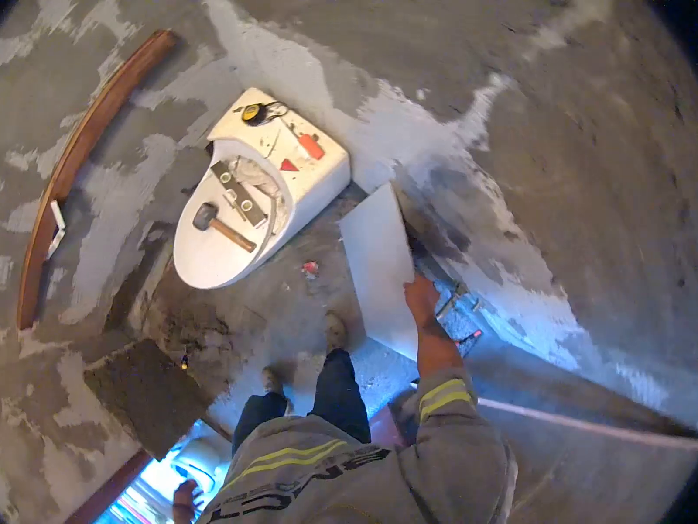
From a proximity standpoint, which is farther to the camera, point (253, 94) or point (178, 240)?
point (178, 240)

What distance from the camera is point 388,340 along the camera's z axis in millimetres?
1008

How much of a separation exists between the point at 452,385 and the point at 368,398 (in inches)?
44.33

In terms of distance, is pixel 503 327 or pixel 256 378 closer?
pixel 503 327

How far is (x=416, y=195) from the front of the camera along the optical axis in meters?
0.77

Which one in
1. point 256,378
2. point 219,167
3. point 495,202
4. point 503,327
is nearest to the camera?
point 495,202

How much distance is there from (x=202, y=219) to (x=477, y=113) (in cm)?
80.1

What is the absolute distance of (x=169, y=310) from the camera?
4.098 feet

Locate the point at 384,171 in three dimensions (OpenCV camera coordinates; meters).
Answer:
(0.112, -0.279, 0.797)

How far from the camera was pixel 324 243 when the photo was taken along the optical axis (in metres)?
1.32

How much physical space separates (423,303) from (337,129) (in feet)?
1.83

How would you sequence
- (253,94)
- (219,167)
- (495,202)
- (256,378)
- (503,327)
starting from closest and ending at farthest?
(495,202)
(253,94)
(219,167)
(503,327)
(256,378)

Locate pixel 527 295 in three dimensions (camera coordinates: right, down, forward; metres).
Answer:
(0.499, 0.087, 0.622)

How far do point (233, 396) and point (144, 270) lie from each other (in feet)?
2.96

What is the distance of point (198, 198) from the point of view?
0.84 m

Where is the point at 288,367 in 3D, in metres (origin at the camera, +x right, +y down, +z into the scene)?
(-0.306, 0.541, 1.277)

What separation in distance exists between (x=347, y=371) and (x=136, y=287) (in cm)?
126.6

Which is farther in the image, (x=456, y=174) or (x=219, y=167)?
(x=219, y=167)

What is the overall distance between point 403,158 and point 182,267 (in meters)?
0.85

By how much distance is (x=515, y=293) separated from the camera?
2.293 ft

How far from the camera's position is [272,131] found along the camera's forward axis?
0.74 metres

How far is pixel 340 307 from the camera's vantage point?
1312 mm

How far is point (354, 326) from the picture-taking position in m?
1.31
